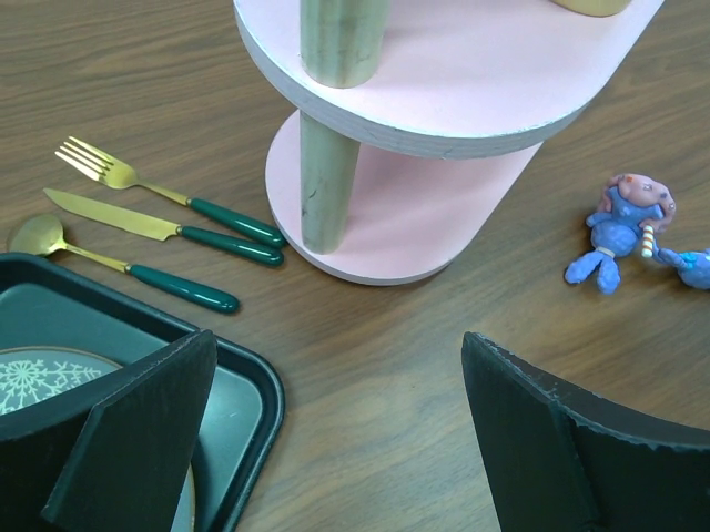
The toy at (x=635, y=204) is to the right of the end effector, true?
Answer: Yes.
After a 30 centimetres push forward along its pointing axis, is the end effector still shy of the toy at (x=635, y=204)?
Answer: No.
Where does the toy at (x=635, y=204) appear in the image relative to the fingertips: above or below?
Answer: Above.
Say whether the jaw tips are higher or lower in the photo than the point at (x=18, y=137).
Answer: Lower.
